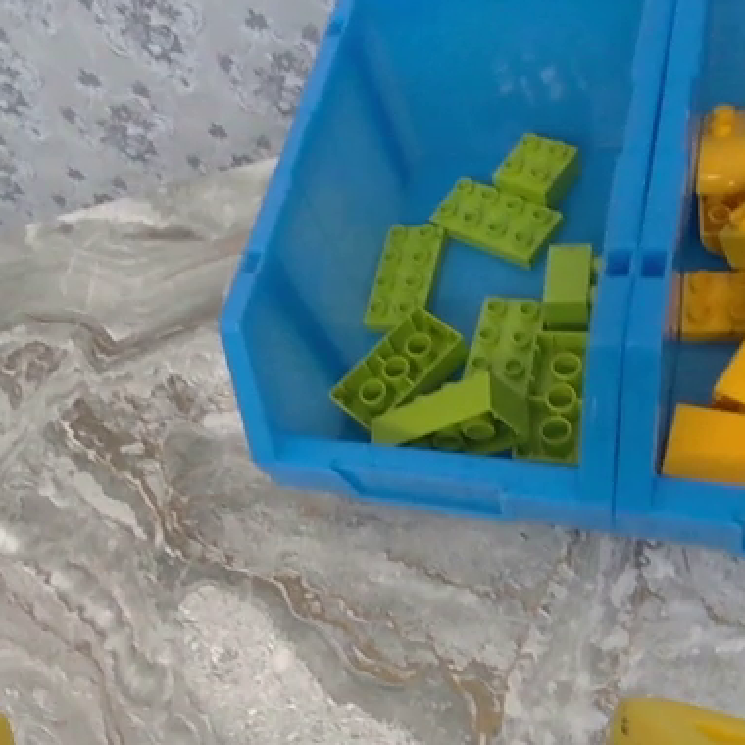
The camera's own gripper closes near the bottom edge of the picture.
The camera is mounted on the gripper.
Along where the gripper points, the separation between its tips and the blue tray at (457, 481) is 20 cm.
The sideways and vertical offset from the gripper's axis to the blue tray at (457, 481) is 6 cm right and 7 cm down.
